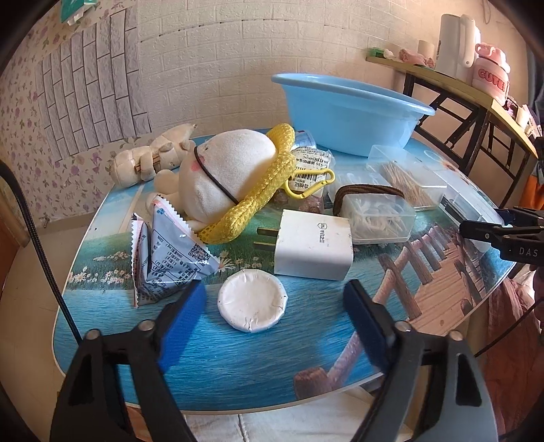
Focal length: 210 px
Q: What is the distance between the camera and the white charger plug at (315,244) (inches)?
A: 4.5
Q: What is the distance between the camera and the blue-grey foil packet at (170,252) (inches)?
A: 4.5
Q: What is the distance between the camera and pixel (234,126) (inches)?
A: 29.6
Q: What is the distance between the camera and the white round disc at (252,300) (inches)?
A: 4.3
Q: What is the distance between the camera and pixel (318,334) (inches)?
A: 4.0
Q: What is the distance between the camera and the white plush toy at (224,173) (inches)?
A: 4.8
